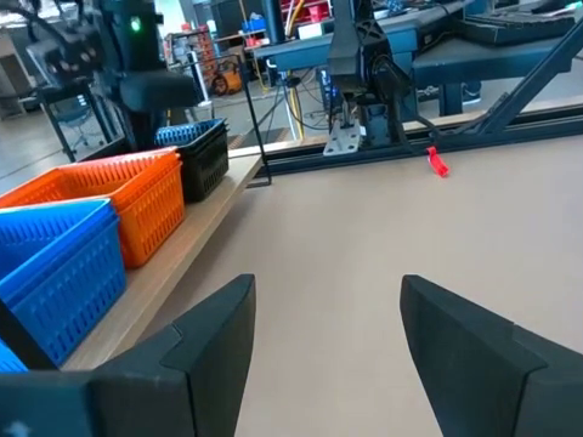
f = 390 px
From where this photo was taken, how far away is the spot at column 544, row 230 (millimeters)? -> It's about 383 mm away.
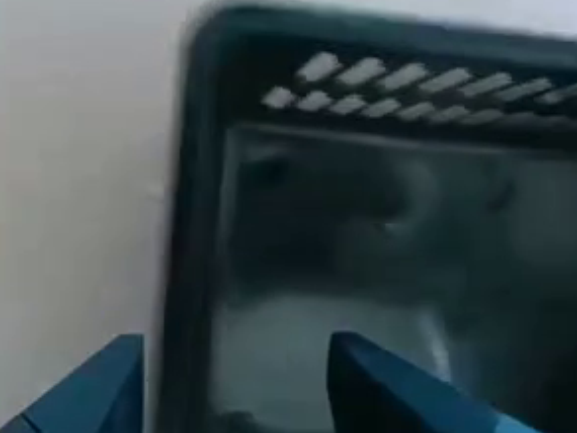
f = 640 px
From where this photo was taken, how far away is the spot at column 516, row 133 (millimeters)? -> It's about 142 mm away.
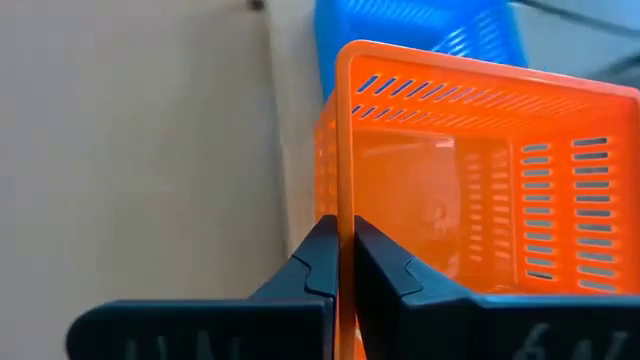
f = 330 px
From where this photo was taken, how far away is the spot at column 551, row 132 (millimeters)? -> It's about 178 mm away.
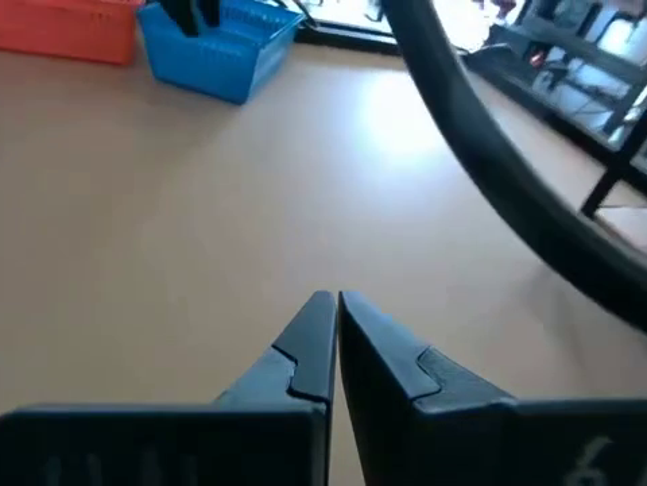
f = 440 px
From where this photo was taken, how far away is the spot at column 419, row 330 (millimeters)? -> It's about 243 mm away.
